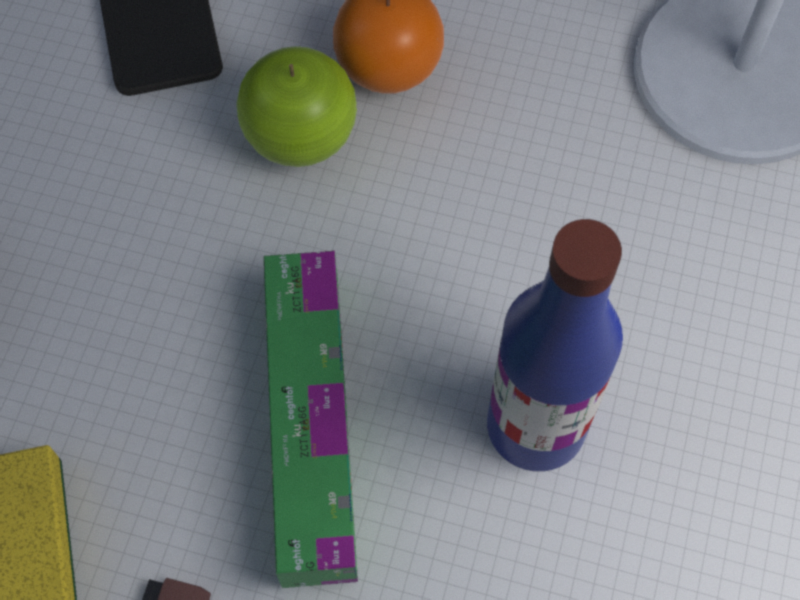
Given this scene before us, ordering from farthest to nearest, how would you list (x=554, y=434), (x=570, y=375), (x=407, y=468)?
(x=407, y=468), (x=554, y=434), (x=570, y=375)

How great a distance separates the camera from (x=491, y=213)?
0.815 m

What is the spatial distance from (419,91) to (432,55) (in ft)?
0.144

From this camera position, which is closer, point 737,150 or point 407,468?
point 407,468

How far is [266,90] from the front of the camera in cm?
77.5

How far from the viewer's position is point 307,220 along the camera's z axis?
2.669ft

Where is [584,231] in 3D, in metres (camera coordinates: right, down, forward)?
(0.081, -0.030, 0.549)

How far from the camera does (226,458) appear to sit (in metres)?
0.747

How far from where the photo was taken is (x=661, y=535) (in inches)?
28.62

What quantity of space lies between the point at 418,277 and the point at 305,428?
0.137 m

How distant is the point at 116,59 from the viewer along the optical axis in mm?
856

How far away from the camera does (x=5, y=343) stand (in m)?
0.778

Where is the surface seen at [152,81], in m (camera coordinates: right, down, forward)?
(-0.167, -0.147, 0.849)

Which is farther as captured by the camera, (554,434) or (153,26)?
(153,26)

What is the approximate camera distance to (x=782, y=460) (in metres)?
0.745

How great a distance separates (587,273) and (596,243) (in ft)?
0.050

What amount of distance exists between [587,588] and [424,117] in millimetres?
328
